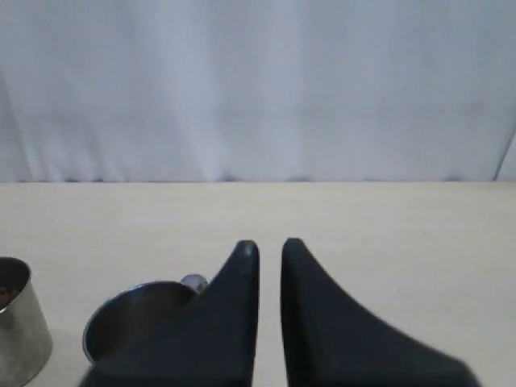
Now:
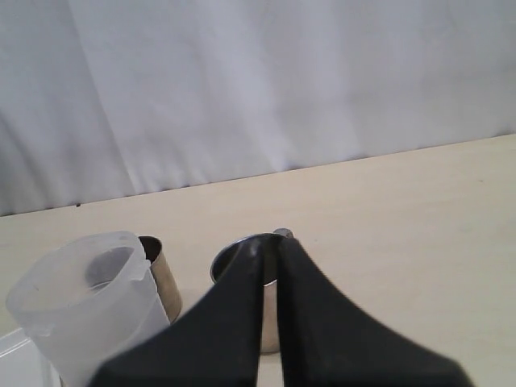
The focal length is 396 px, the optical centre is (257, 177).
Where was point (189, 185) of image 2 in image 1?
[101, 179]
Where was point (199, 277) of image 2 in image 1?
[82, 317]
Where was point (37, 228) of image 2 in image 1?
out of view
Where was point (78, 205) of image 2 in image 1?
out of view
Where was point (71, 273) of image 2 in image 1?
out of view
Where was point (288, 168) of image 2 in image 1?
[222, 178]
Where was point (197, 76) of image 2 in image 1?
[127, 55]
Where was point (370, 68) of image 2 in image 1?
[329, 86]
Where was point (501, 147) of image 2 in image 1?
[448, 195]
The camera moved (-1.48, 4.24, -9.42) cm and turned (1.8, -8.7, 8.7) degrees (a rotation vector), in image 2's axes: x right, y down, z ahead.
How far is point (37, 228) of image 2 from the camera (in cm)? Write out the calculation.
Match in image 1: out of view, so can't triangulate
Estimated depth ≈ 76.9 cm
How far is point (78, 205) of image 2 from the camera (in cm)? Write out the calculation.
Match in image 1: out of view, so can't triangulate
Estimated depth ≈ 82.9 cm
